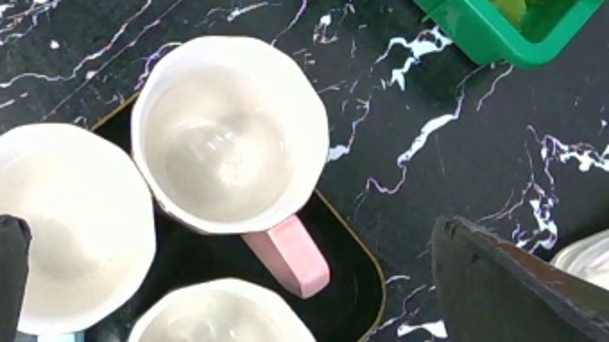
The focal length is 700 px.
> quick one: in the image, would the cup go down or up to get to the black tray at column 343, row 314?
down
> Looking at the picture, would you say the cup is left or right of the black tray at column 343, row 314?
left
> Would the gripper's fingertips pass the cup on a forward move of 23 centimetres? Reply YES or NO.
YES
